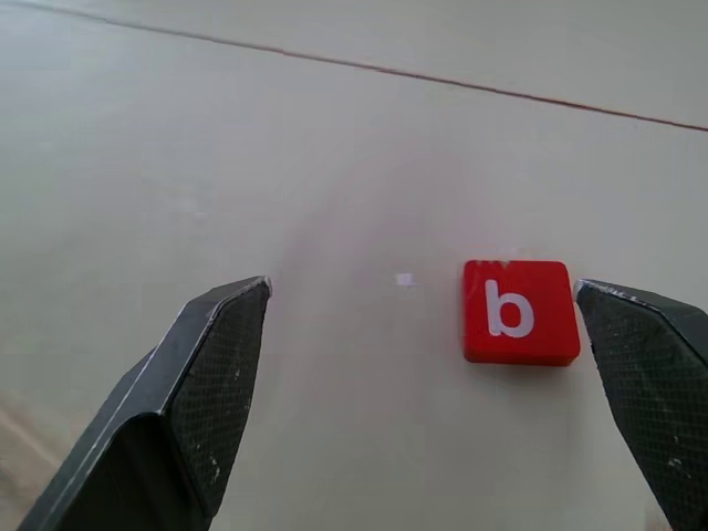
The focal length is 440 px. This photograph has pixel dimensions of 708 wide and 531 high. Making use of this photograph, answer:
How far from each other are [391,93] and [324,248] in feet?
0.255

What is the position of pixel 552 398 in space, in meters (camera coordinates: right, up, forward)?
(0.051, -0.034, 0.109)

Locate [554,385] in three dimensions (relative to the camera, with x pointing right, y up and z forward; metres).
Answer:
(0.053, -0.031, 0.111)

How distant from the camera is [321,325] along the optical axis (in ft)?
0.407

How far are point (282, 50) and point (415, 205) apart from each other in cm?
10.6

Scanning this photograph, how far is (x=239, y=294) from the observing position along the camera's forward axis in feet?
0.276

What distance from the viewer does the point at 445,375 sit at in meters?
0.118

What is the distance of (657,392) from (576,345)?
0.134 ft

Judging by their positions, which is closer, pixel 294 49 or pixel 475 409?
pixel 475 409

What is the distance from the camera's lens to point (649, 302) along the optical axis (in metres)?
0.077

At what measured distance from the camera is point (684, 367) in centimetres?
6.6

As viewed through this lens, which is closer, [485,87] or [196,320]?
[196,320]

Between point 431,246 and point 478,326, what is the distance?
0.031m

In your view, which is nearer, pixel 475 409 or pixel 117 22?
pixel 475 409

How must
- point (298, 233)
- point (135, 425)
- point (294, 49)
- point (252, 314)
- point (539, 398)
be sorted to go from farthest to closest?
point (294, 49) → point (298, 233) → point (539, 398) → point (252, 314) → point (135, 425)

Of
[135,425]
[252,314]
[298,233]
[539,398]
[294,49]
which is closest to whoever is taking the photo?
[135,425]

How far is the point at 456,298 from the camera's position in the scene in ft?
0.425

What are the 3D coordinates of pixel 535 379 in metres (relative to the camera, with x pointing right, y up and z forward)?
(0.049, -0.030, 0.113)

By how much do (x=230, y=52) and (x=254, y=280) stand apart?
150mm

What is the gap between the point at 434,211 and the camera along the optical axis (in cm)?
14.4

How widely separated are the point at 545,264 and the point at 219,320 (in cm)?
9.3

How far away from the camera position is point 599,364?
0.090m

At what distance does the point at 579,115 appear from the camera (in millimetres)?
161
